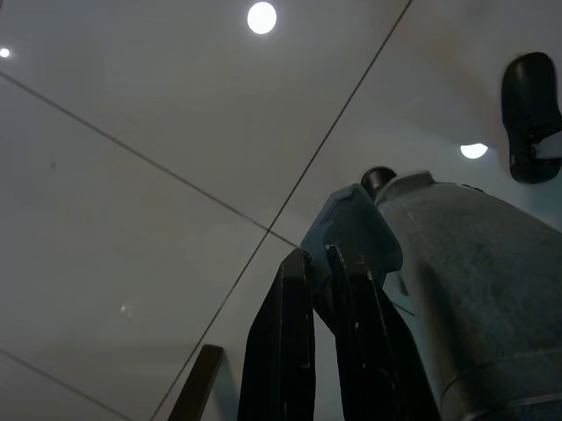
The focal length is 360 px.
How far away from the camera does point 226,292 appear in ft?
2.273

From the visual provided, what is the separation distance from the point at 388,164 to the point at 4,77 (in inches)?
27.47

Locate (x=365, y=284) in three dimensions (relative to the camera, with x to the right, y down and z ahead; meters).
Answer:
(0.019, 0.018, 0.084)

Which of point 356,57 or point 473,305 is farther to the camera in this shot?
point 356,57

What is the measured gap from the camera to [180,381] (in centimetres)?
74.4

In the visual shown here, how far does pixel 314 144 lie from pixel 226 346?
440 millimetres

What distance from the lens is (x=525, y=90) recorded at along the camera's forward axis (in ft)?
1.788

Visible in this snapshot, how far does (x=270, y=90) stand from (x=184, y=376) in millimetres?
603

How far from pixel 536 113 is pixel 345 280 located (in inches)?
23.97

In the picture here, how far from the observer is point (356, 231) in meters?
0.135

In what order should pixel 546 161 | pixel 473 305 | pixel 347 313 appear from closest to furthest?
pixel 347 313 → pixel 473 305 → pixel 546 161

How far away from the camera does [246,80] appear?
1.970 ft

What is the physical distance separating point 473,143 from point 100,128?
65.9 cm

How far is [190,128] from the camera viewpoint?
0.632 m

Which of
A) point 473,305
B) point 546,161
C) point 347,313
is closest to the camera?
point 347,313

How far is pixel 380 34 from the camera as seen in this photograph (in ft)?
1.850

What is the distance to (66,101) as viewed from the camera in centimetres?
64.5

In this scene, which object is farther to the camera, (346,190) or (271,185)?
(271,185)

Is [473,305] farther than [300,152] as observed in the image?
No

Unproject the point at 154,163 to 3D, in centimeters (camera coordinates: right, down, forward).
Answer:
(-23.8, -8.3, 65.5)

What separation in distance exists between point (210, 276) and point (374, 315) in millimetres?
641

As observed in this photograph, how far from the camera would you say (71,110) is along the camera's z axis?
65.1 centimetres

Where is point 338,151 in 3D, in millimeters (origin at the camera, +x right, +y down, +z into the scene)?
(91, -99, 613)
